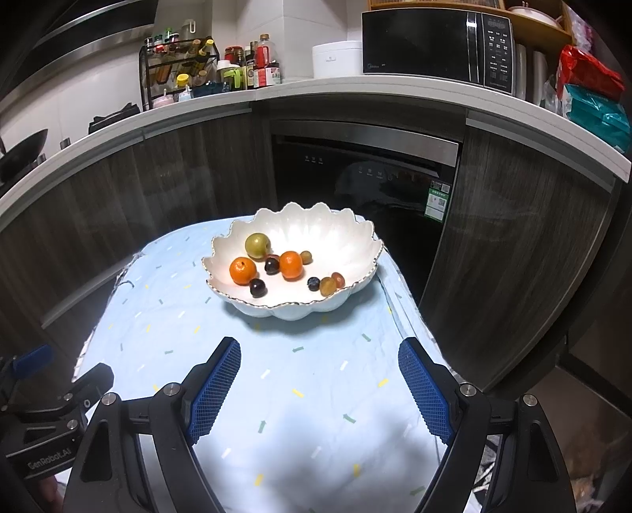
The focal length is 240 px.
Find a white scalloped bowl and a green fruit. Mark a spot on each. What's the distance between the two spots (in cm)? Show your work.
White scalloped bowl: at (343, 244), depth ≈ 44.3 cm
Green fruit: at (257, 244), depth ≈ 42.4 cm
Difference across the image ≈ 15.4 cm
Depth difference = 44.3 - 42.4 = 1.9 cm
Total distance = √(difference across the image² + depth difference²) = √(15.4² + 1.9²) = 15.5 cm
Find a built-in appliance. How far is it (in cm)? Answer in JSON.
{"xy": [394, 177], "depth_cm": 49.5}
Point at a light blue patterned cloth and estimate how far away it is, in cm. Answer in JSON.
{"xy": [319, 426], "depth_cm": 22.0}
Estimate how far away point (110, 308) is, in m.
0.346
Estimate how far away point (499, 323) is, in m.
0.447
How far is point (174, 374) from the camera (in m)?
0.267
